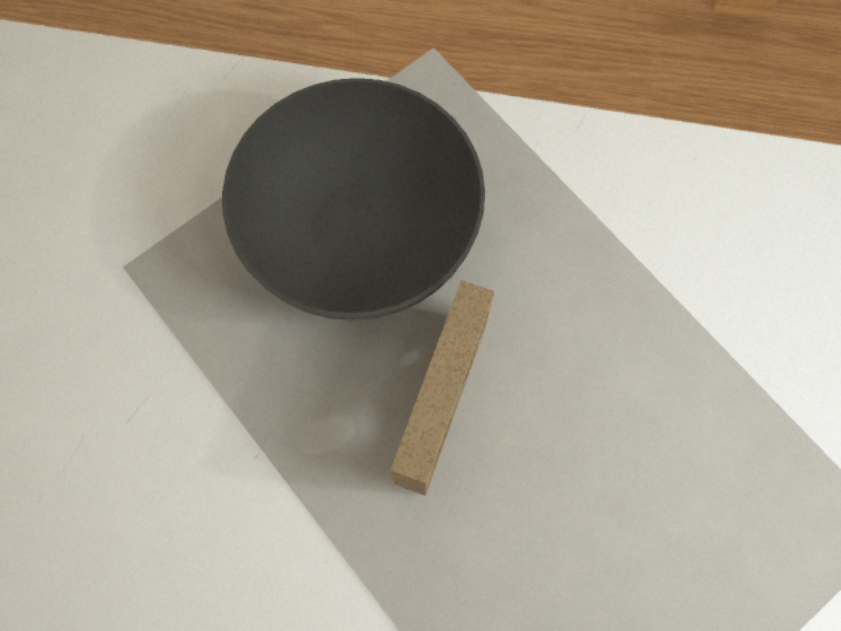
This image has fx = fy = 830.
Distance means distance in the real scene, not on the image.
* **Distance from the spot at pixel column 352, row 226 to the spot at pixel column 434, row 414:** 18.2 cm
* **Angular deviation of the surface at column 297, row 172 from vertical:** 51 deg
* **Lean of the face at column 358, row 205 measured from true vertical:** 90 deg
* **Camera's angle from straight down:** 18 deg
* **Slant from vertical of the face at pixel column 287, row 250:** 54 deg
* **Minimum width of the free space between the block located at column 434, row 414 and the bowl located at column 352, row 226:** 1.0 cm
